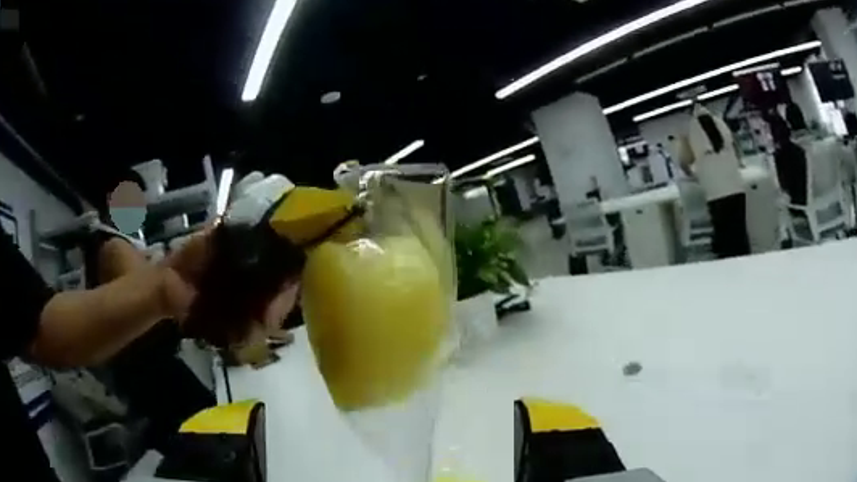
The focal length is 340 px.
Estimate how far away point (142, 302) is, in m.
0.234
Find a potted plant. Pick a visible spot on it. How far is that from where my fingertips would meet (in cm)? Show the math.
Where the fingertips would meet: pixel (416, 395), depth ≈ 12.8 cm
Potted plant: pixel (487, 249), depth ≈ 77.4 cm
Ahead = object depth - fingertip depth = 77.4 - 12.8 = 64.6 cm
Right of the fingertips ≈ 22.1 cm
Down from the fingertips ≈ -7.1 cm
Distance = sqrt(ahead^2 + right^2 + down^2) = sqrt(64.6^2 + 22.1^2 + (-7.1)^2) = 68.6 cm
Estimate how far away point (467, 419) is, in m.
0.503
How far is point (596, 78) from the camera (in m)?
4.002
